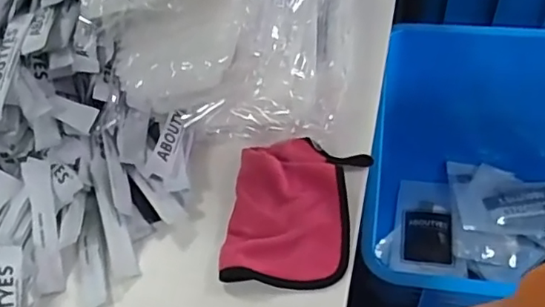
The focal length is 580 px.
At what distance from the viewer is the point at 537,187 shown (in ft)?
3.328

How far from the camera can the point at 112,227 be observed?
538mm

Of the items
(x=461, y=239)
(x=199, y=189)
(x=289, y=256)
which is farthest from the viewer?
(x=461, y=239)

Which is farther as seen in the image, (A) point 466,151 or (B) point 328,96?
(A) point 466,151

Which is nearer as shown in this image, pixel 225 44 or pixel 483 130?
pixel 225 44

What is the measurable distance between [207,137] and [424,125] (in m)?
0.517

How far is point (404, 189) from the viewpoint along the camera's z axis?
3.442 feet

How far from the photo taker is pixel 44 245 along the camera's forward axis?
51.9 centimetres

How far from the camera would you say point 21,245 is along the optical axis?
1.720 feet

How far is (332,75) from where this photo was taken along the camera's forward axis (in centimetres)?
60.2

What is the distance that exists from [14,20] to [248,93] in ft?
0.758

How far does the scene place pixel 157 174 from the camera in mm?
555

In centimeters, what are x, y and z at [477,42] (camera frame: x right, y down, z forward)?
(30.3, -16.3, 86.2)

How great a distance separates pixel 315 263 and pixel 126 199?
0.620 feet

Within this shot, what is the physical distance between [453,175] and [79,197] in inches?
28.20

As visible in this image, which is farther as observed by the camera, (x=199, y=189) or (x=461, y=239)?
(x=461, y=239)

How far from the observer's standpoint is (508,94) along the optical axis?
94.2 cm

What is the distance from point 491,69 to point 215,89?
0.540m

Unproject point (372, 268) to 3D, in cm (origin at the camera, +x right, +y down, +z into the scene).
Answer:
(10.7, 12.3, 62.3)

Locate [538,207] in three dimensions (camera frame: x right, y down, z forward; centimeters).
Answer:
(44.9, 9.1, 98.2)

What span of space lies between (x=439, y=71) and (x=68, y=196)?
604 millimetres

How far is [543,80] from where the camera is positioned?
91.9 centimetres

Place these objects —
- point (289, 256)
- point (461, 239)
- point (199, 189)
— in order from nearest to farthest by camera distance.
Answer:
1. point (289, 256)
2. point (199, 189)
3. point (461, 239)
